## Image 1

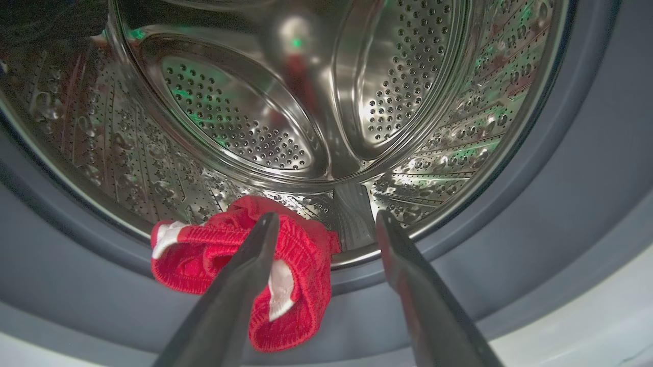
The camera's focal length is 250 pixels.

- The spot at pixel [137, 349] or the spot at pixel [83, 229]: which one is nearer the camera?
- The closer one is the spot at pixel [137, 349].
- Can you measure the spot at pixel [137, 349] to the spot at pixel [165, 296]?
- About 38 millimeters, straight-line.
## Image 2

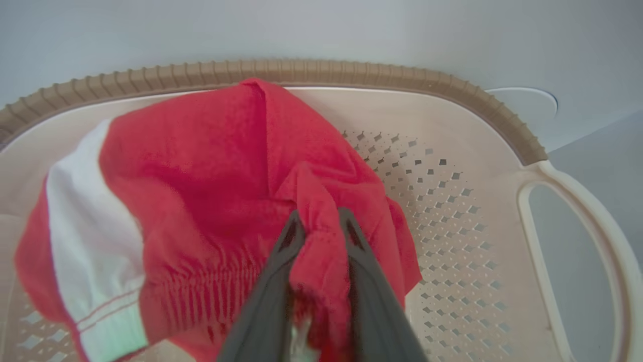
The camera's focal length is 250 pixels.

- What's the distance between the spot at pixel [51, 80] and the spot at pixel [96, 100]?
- My estimate is 27 millimeters.
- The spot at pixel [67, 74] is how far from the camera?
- The depth is 130 millimeters.
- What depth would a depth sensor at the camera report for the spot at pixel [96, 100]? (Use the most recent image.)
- About 139 millimeters.
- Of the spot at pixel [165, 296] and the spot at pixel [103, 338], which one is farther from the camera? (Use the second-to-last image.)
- The spot at pixel [165, 296], I'd say.
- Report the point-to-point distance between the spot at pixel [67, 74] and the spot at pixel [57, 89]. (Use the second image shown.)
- Around 16 millimeters, point to point.
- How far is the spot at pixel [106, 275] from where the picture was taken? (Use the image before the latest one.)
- About 167 millimeters from the camera.
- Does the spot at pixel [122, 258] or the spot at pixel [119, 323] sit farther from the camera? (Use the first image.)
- The spot at pixel [122, 258] sits farther back.
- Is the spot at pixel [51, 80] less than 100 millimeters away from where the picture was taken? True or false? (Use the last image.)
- False
